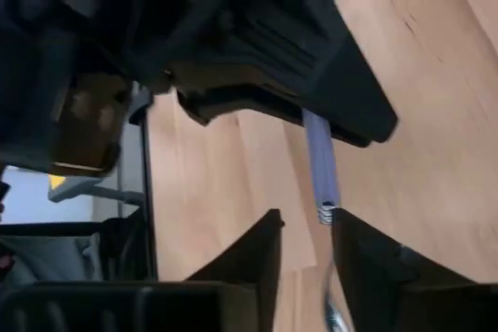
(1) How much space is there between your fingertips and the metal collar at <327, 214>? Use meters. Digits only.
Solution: 0.007
